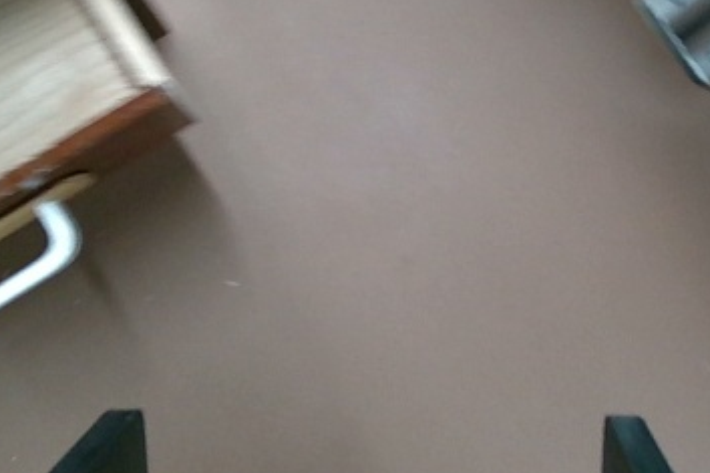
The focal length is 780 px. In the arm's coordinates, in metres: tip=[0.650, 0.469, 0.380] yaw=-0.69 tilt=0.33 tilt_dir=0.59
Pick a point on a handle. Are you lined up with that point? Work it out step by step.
Handle: pixel (59, 228)
Where the gripper would land: (360, 351)
Offset right in the picture ~ -0.152 m
Offset up in the picture ~ 0.069 m
Picture right, in the arm's axes = (cos(yaw), sin(yaw)) = (cos(-0.69), sin(-0.69)) = (0.771, -0.637)
Picture up, in the arm's axes = (-sin(yaw), cos(yaw)) = (0.637, 0.771)
Move = offset right * picture right + offset up * picture up = -0.152 * (0.771, -0.637) + 0.069 * (0.637, 0.771) = (-0.073, 0.150) m
New position = tip + move = (0.650, 0.469) + (-0.073, 0.150) = (0.577, 0.619) m
Length of the move = sqrt((-0.073)**2 + 0.150**2) = 0.167 m
Lined up (within 0.02 m)? 0.167 >= 0.02, so no
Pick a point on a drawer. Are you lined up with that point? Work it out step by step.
Drawer: pixel (1, 77)
Where the gripper would land: (360, 351)
Offset right in the picture ~ -0.197 m
Offset up in the picture ~ 0.154 m
Picture right, in the arm's axes = (cos(yaw), sin(yaw)) = (cos(-0.69), sin(-0.69)) = (0.771, -0.637)
Picture up, in the arm's axes = (-sin(yaw), cos(yaw)) = (0.637, 0.771)
Move = offset right * picture right + offset up * picture up = -0.197 * (0.771, -0.637) + 0.154 * (0.637, 0.771) = (-0.054, 0.244) m
New position = tip + move = (0.650, 0.469) + (-0.054, 0.244) = (0.596, 0.713) m
Length of the move = sqrt((-0.054)**2 + 0.244**2) = 0.250 m
Lined up (within 0.02 m)? 0.250 >= 0.02, so no
